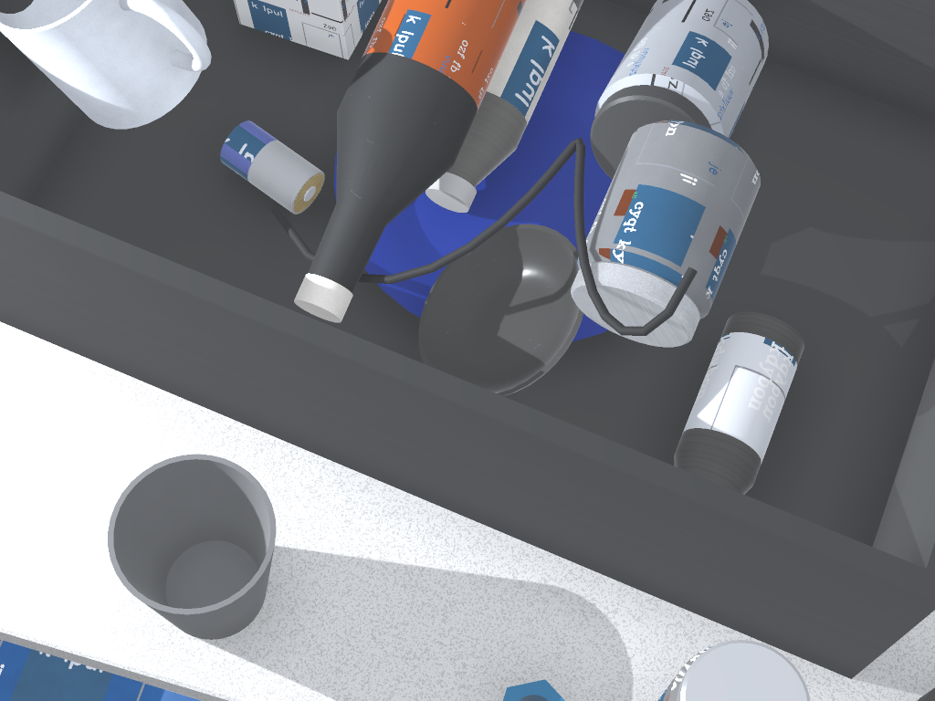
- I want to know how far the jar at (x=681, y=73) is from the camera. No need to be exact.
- ~93 cm
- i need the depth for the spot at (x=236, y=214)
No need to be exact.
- ~102 cm
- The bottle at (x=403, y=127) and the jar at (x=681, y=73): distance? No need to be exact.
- ~17 cm
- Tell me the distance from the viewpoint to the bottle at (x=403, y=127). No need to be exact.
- ~90 cm
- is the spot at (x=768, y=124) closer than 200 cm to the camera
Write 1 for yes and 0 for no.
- 1
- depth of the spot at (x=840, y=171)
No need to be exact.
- ~105 cm
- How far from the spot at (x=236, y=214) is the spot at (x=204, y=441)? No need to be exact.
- ~16 cm
